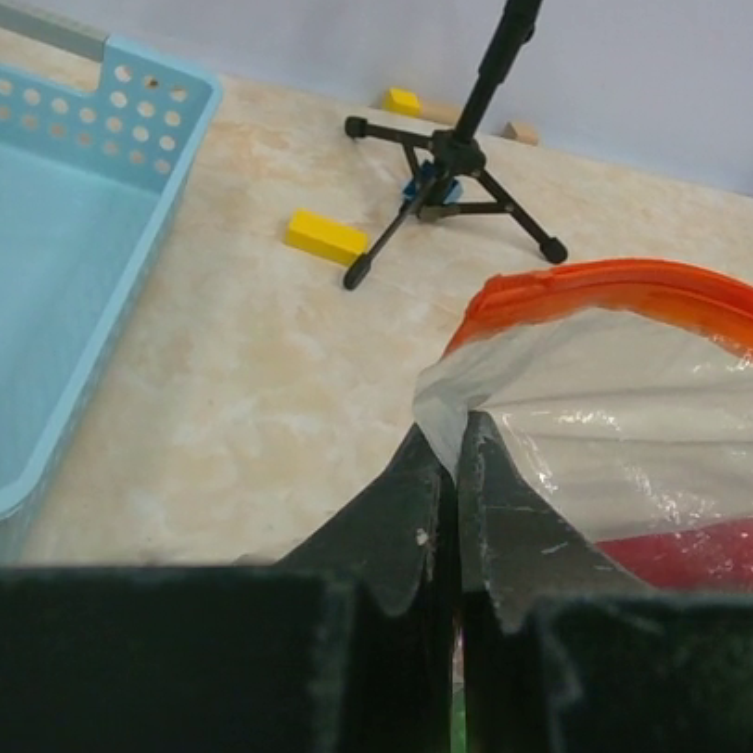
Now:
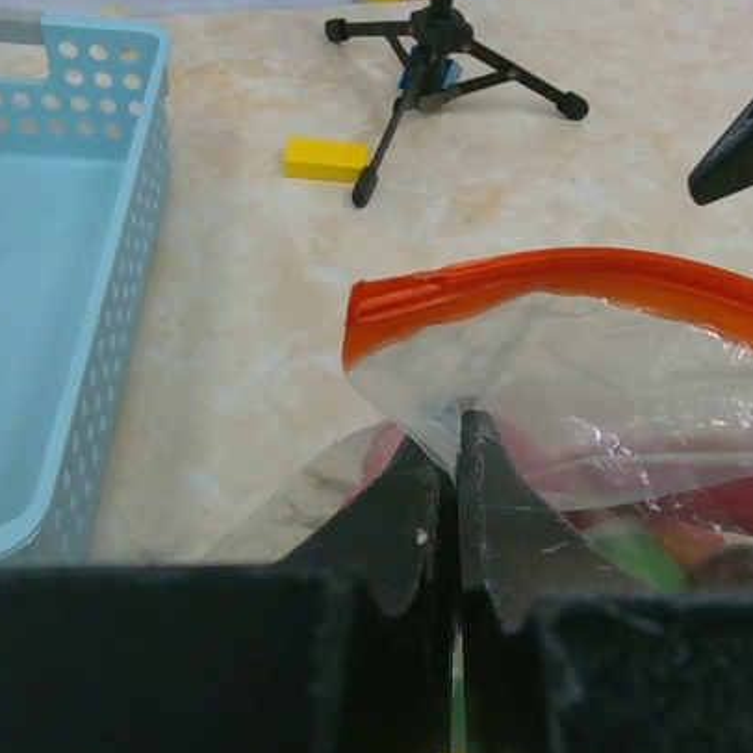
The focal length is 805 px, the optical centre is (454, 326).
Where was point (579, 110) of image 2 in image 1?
[559, 255]
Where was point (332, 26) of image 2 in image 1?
[353, 123]
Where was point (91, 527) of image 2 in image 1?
[31, 527]
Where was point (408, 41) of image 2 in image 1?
[424, 154]
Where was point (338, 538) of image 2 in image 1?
on the gripper
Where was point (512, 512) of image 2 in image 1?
on the gripper
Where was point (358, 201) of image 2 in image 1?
[349, 283]
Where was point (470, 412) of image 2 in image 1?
moved
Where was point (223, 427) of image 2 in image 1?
[180, 461]
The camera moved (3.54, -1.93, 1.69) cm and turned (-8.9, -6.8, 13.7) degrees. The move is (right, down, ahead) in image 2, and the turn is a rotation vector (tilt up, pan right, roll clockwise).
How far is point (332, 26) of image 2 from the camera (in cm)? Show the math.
Match in image 1: (353, 123)
Lens distortion: small
Corrected for the turn = (353, 123) rotated by (8.9, 6.8, -13.7) degrees = (384, 8)
Shift in x = 384 - 332 = 52 px
Pixels from centre = 384 - 454 = -70 px
Depth = (focal length * move right - pixels from centre * move ahead) / shift = (805 * 3.54 - (-70) * 1.69) / 52 = (2849.7 - (-118.3)) / 52 = 2968 / 52 = 57.1 cm
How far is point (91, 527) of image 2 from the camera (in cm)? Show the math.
Match in image 1: (31, 527)
Lens distortion: small
Corrected for the turn = (31, 527) rotated by (8.9, 6.8, -13.7) degrees = (197, 468)
Shift in x = 197 - 91 = 106 px
Pixels from centre = 197 - 454 = -257 px
Depth = (focal length * move right - pixels from centre * move ahead) / shift = (805 * 3.54 - (-257) * 1.69) / 106 = (2849.7 - (-434.33)) / 106 = 3284.03 / 106 = 31.0 cm
